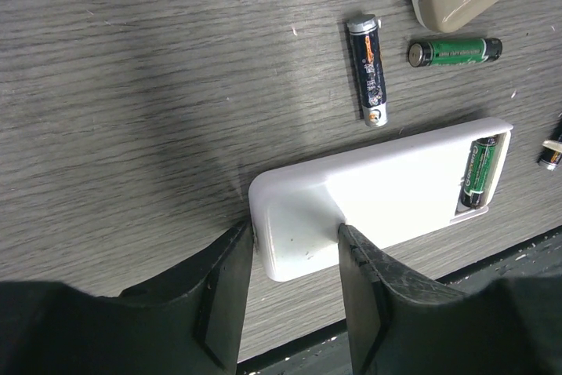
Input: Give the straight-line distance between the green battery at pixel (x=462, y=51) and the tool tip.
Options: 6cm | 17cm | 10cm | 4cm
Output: 10cm
